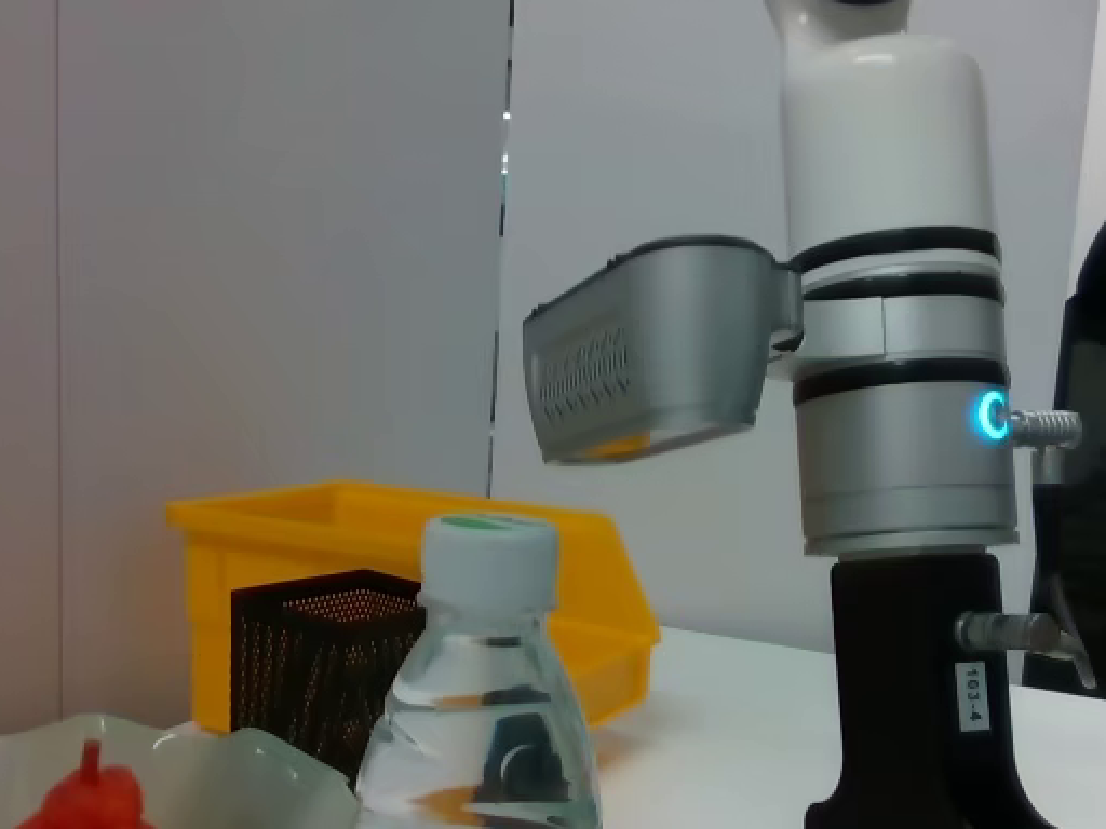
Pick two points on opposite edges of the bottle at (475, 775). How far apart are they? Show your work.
Physical span ≈ 5.3 cm
Opposite edges: (359, 775), (592, 775)
Apparent span = 592 − 359 = 233 px
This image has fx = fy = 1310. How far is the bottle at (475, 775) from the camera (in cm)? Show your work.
Distance = focal length × physical span ÷ apparent span = 1310 × 5.3 ÷ 233 = 29.8 cm
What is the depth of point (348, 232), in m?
0.828
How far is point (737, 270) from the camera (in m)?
0.319
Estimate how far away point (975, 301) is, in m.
0.342
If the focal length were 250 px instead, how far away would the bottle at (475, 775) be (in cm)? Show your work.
Distance = focal length × physical span ÷ apparent span = 250 × 5.3 ÷ 233 = 5.7 cm
